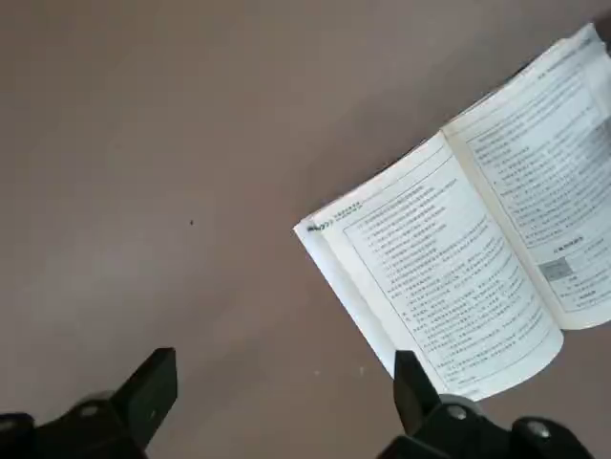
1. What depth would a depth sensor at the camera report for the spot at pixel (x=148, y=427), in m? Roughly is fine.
0.12 meters
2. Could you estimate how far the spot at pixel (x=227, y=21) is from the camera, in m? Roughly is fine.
0.33 meters
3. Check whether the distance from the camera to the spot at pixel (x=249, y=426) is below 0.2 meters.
no
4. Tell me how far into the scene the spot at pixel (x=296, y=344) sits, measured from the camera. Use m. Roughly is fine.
0.37 meters
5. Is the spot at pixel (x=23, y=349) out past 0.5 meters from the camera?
no
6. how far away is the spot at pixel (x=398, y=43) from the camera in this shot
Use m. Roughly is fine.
0.33 meters
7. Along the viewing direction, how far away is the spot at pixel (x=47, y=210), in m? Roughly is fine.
0.34 meters
